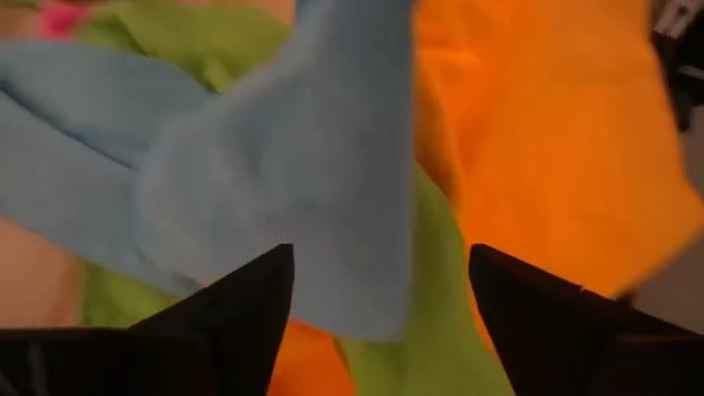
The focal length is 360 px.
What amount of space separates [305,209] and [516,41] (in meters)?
0.22

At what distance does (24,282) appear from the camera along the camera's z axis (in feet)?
0.69

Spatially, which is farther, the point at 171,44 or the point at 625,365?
the point at 171,44

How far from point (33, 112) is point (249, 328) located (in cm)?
20.7

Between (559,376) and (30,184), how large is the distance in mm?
251

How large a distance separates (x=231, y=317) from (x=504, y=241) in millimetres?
215

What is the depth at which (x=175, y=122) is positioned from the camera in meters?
0.18

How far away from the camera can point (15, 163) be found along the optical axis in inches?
7.49

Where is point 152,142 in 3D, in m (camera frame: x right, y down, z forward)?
(-0.103, -0.030, 0.181)

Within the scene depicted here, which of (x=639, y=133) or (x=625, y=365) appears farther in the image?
(x=639, y=133)

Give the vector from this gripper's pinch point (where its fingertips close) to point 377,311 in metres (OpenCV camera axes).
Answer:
(0.001, 0.034, 0.061)

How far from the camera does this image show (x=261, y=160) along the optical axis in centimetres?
16.2

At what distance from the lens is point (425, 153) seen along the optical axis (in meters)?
0.23

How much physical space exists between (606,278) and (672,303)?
57mm

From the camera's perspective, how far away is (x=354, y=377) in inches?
6.76

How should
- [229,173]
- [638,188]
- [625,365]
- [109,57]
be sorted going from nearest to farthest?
1. [625,365]
2. [229,173]
3. [109,57]
4. [638,188]

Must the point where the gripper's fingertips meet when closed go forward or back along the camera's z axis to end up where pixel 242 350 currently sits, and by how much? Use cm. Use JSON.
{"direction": "back", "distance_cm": 3.7}

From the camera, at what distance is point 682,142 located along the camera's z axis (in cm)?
26.9

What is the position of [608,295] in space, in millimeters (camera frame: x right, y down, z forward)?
(170, 63, 236)

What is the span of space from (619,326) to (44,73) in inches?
10.56

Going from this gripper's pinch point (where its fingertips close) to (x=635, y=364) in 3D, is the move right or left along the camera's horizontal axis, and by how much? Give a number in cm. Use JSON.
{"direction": "right", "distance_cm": 3.3}

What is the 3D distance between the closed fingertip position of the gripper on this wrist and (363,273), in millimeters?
59

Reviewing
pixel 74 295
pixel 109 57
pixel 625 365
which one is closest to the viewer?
pixel 625 365

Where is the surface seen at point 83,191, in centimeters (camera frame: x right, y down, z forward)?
(-14.0, -0.5, 18.2)

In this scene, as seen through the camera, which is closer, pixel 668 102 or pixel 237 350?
pixel 237 350

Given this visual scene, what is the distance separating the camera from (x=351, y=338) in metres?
0.17

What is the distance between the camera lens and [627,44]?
10.68 inches
